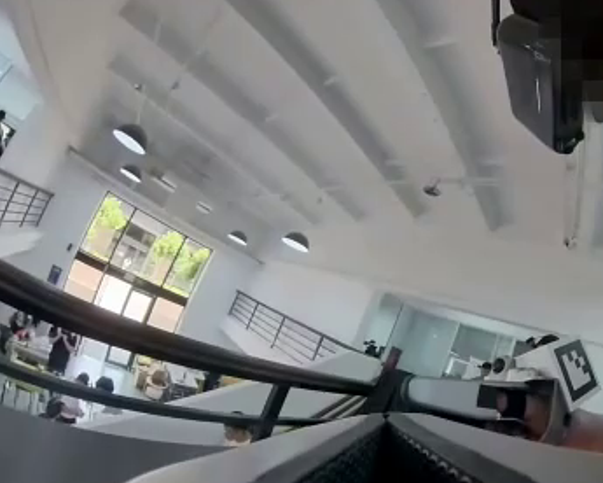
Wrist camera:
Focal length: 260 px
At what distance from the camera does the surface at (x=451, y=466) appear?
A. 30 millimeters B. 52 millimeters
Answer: B
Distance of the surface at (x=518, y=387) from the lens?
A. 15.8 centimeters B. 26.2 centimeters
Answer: A
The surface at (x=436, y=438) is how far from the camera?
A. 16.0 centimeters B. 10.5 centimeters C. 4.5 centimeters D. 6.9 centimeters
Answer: D
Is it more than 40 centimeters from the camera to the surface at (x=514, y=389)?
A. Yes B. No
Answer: B
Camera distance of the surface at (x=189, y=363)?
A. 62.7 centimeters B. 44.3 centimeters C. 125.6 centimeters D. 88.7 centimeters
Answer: A
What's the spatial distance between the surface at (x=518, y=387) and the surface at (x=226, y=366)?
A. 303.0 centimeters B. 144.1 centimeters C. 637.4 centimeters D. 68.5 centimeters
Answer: D
